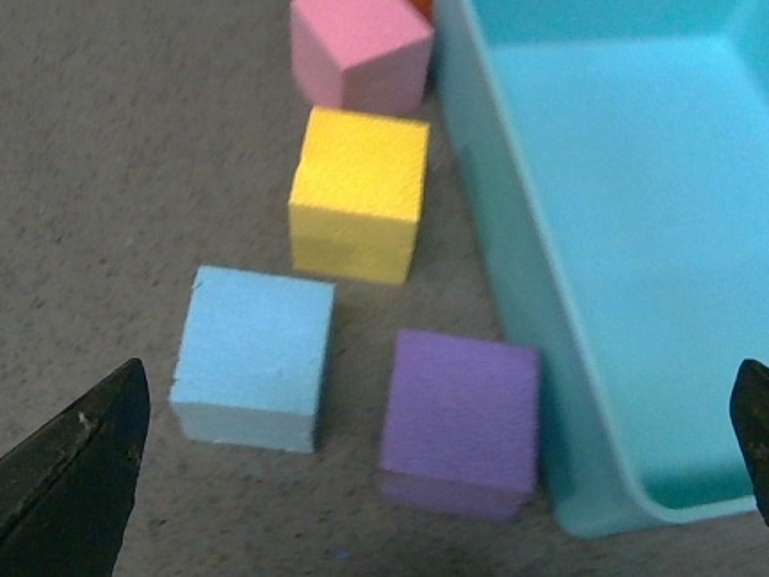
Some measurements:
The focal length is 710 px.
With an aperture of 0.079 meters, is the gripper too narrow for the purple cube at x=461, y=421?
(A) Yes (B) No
B
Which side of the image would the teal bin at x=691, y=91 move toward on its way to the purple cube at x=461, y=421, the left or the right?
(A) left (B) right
A
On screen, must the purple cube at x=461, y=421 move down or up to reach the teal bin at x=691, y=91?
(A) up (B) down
A
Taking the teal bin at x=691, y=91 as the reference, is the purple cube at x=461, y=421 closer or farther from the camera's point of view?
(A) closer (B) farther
A
